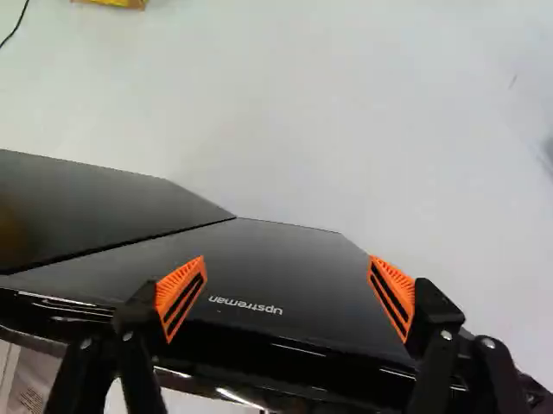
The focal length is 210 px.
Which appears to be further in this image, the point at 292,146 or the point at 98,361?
the point at 292,146

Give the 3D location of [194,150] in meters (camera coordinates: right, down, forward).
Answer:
(-0.422, -0.307, 0.969)

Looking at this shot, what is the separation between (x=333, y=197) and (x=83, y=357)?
2.968ft

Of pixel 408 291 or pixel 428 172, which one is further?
pixel 428 172

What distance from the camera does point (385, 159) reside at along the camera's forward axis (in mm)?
904

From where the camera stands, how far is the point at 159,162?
3.230ft

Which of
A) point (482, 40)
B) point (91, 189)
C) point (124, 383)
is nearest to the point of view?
point (124, 383)

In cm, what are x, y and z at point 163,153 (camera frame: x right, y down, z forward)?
(-57.6, -29.9, 98.0)

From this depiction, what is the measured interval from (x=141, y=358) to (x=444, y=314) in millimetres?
158

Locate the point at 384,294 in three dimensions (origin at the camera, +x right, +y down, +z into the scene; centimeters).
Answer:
(7.2, 5.8, 15.0)

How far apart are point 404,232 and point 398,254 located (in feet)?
0.338

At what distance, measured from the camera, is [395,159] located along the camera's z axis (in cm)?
90.2

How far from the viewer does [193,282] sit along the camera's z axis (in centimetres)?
16.4

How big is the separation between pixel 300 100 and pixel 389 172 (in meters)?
0.506

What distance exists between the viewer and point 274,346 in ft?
0.517

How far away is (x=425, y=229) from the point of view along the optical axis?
90.2cm

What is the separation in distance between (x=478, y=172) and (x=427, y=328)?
1104 millimetres

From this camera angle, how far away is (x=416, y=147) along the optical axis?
35.16 inches

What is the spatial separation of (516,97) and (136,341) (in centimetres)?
143.1

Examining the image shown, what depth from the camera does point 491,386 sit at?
8.1 centimetres

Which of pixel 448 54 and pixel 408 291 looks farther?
pixel 448 54

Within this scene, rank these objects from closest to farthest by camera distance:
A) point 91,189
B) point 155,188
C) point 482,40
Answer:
1. point 91,189
2. point 155,188
3. point 482,40

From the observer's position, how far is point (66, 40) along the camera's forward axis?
3.224 feet
